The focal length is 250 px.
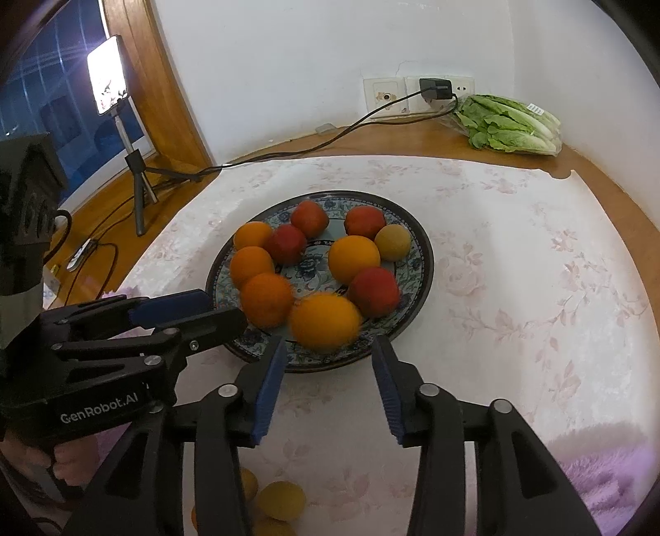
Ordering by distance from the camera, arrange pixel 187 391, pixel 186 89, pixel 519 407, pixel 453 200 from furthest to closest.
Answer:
1. pixel 186 89
2. pixel 453 200
3. pixel 187 391
4. pixel 519 407

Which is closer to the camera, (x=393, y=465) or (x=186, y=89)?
(x=393, y=465)

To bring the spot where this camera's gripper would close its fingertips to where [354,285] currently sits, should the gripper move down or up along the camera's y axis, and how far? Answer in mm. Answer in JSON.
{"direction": "up", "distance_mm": 32}

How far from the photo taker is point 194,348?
10.6 centimetres

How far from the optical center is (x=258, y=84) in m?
0.356

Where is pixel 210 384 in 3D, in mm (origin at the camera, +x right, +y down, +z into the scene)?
(-85, 76, 155)

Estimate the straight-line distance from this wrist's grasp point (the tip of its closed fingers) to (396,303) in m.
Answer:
0.047

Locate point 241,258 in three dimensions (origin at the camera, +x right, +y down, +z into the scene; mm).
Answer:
(-65, -14, 177)

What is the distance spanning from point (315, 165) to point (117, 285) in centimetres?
34.2

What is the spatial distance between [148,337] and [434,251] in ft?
0.658

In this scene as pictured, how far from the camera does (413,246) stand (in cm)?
18.4

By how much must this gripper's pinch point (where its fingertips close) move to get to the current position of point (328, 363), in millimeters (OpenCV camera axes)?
(-2, 10, 6)

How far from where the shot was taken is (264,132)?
1.416 feet

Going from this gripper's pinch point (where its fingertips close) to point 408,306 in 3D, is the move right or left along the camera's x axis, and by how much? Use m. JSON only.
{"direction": "right", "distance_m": 0.047}

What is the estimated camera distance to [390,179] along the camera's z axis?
0.274 metres

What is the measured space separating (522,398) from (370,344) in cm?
10.4

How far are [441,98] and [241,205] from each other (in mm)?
411

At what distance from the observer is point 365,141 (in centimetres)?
37.7

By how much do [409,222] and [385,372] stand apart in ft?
0.454

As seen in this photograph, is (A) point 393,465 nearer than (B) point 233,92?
Yes

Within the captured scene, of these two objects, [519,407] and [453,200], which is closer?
[519,407]

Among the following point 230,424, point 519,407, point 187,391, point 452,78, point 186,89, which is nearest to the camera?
point 230,424

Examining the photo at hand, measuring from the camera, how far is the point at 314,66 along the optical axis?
1.147ft

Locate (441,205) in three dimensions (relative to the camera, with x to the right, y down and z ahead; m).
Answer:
(0.111, -0.072, 0.228)

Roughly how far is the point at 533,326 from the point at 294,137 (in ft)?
1.629

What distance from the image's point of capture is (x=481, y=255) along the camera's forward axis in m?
0.180

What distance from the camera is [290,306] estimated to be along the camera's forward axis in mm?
159
